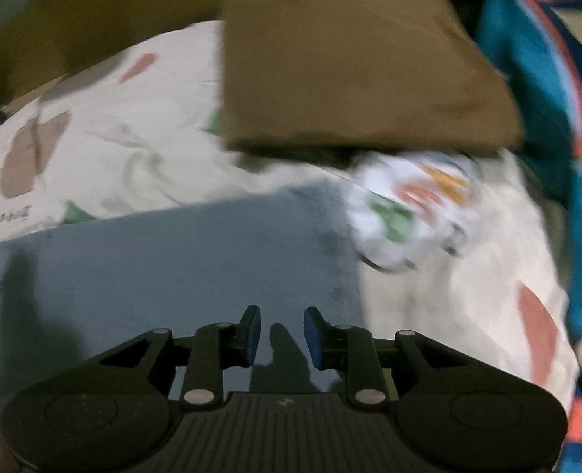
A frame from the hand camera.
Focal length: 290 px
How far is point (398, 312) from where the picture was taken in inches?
Looks like 8 inches.
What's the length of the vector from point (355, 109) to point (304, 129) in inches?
It's about 2 inches.
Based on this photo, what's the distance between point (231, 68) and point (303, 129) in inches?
approx 3 inches
